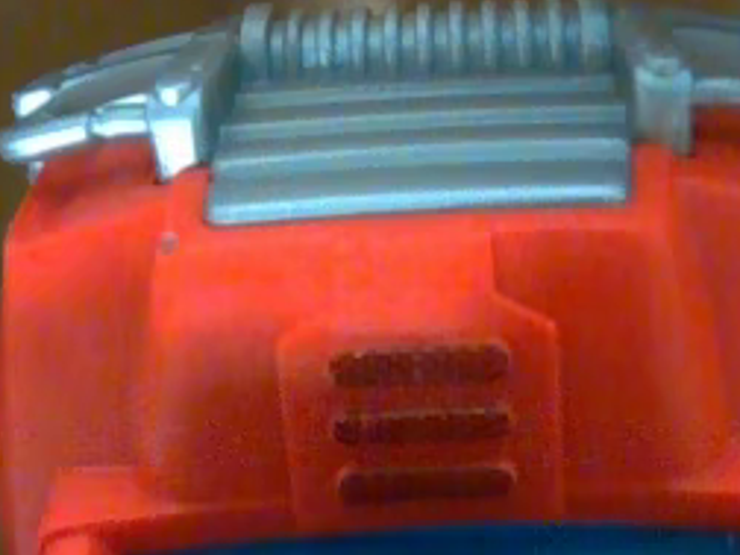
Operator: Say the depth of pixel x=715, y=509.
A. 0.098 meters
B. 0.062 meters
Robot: B.
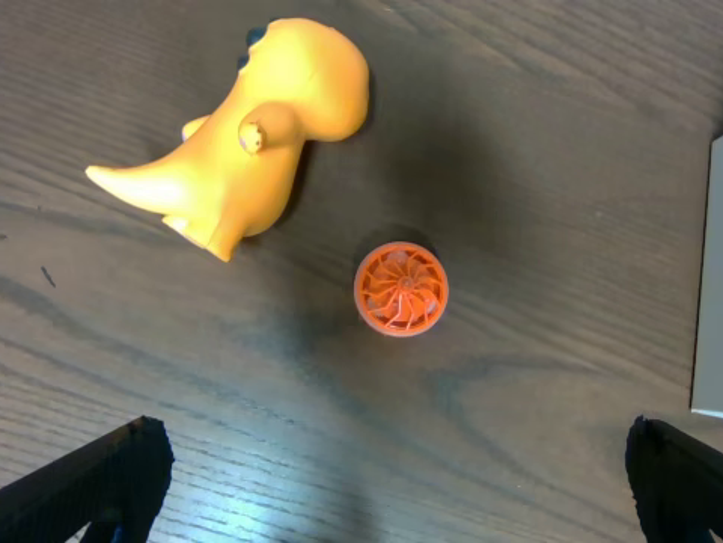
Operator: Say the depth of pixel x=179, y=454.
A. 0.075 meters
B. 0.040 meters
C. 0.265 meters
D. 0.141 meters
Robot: C.
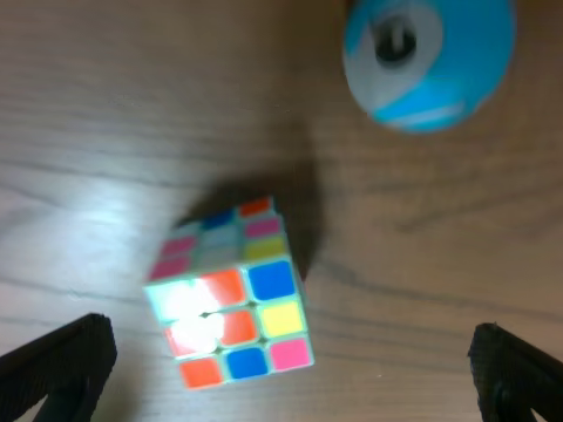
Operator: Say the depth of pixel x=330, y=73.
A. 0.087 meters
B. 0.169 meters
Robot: B.
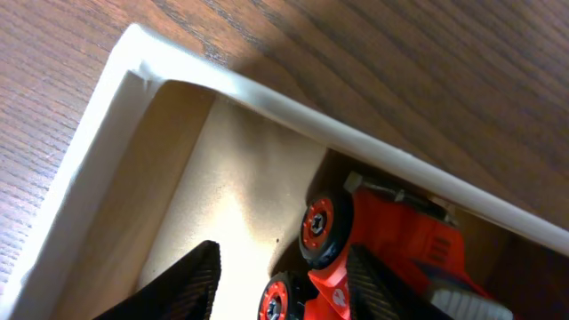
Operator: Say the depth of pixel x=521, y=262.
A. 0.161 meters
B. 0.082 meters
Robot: A.
